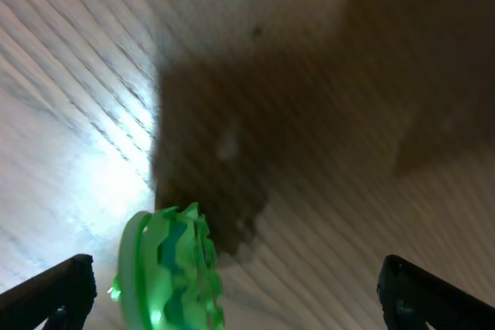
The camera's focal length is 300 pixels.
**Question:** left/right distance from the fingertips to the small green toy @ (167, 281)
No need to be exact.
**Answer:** left 18 mm

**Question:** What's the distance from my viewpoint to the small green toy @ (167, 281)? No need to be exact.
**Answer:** about 87 mm

